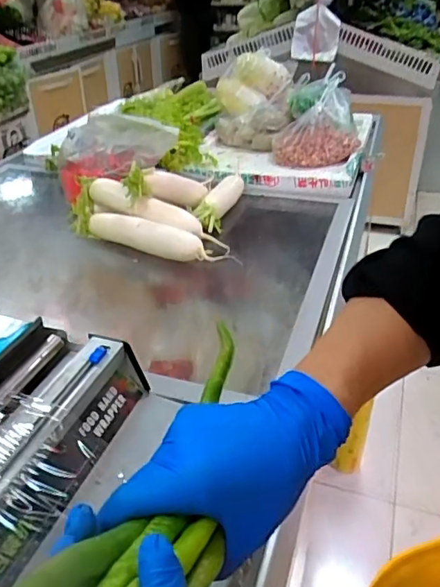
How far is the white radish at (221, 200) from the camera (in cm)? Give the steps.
Edges: (242, 178), (202, 225)
True span ≈ 13.4 cm
Span in the image = √((242 − 202)² + (225 − 178)²) = 62 px
Focal length ≈ 530 px
Distance = focal length × true span ÷ span in the image = 530 × 13.4 ÷ 62 = 114.5 cm
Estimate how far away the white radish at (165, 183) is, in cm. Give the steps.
Edges: (123, 179), (204, 198)
True span ≈ 17.1 cm
Span in the image = √((204 − 123)² + (198 − 179)²) = 83 px
Distance = focal length × true span ÷ span in the image = 530 × 17.1 ÷ 83 = 109.2 cm
